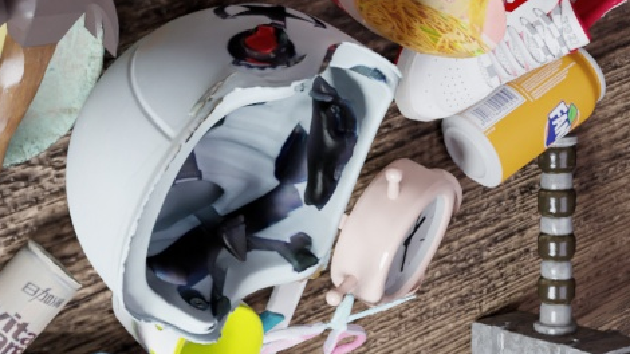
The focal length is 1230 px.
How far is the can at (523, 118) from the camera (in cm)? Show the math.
Edges: (454, 161), (603, 77)
Physical size ≈ 15.7 cm
Size in pixels = √((603 - 454)² + (161 - 77)²) = 171 px
Distance = focal length × physical size / size in pixels = 1230 × 15.7 / 171 = 112.9 cm
